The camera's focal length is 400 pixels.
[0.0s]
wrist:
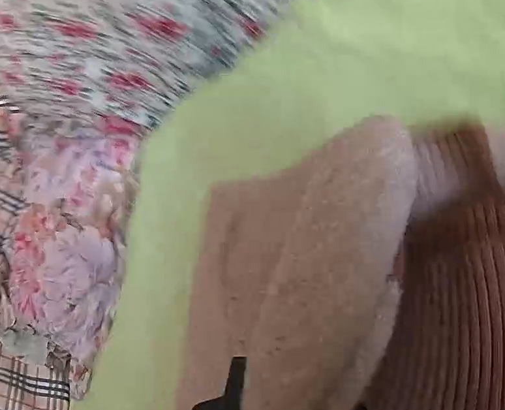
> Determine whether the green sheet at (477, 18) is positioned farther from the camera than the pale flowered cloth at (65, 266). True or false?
False.
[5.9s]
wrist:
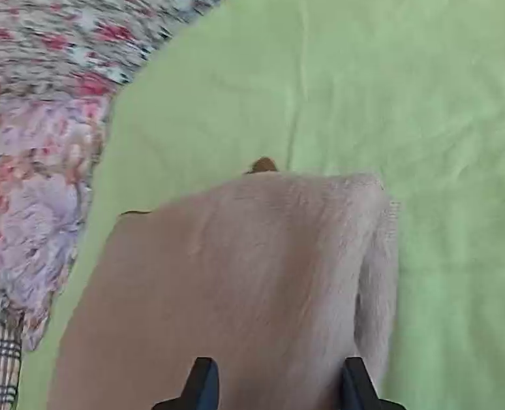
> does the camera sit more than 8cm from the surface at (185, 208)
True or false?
True.
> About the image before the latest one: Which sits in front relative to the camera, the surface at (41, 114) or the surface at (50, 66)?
surface at (50, 66)
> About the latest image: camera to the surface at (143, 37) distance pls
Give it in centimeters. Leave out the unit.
49.2
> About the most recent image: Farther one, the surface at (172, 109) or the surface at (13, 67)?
surface at (13, 67)
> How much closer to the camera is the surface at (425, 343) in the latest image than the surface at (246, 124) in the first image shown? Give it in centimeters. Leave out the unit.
15.4
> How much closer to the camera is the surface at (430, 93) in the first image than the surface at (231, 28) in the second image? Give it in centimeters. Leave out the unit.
20.5
